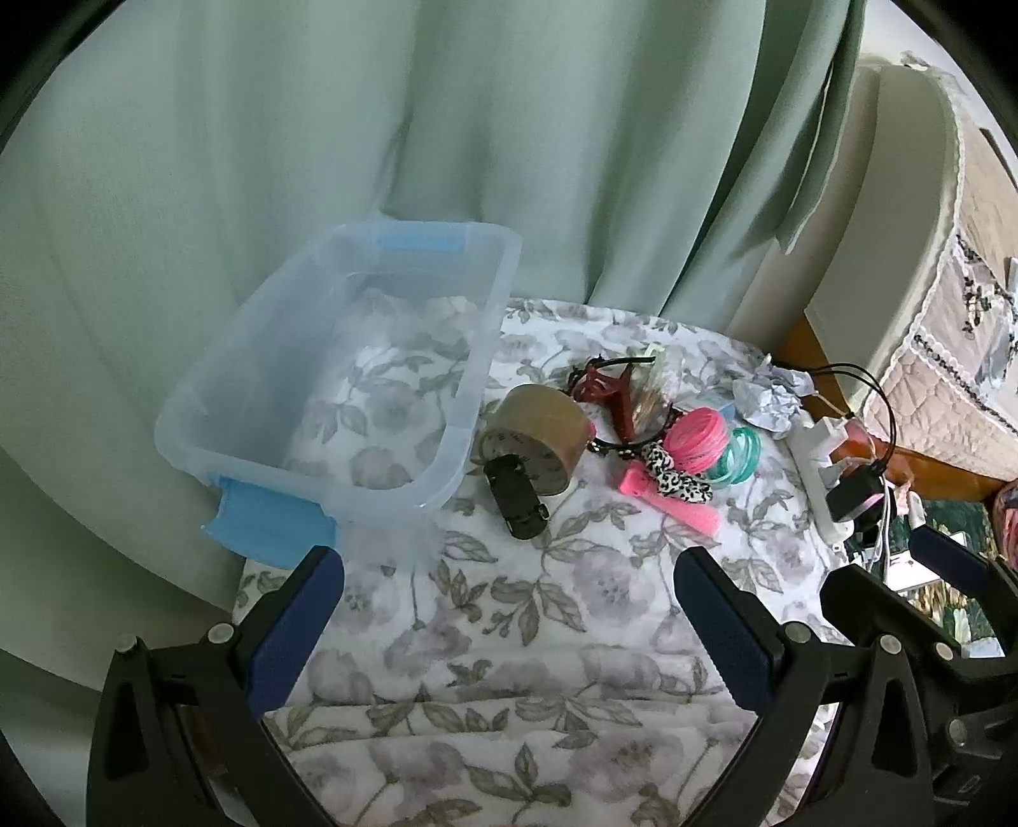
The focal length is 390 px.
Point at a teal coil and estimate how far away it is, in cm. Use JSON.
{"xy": [740, 455], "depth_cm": 33.5}
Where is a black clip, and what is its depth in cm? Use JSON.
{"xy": [514, 502], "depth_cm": 32.4}
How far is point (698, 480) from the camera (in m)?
0.332
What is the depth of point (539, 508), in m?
0.322
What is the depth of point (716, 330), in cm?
54.2
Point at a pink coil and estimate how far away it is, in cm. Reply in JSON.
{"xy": [695, 438], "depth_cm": 31.6}
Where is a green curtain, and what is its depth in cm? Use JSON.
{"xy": [445, 126], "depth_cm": 31.8}
